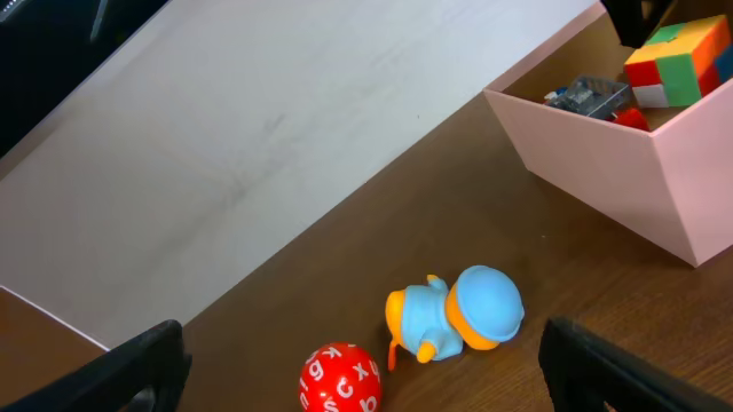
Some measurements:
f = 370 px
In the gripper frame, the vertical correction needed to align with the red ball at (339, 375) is 15.3 cm down.
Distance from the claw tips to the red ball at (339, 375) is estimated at 19.2 cm.
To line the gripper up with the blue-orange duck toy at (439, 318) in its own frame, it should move 5.4 cm right and 12.4 cm down.
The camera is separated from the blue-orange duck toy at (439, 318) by 27.6 cm.
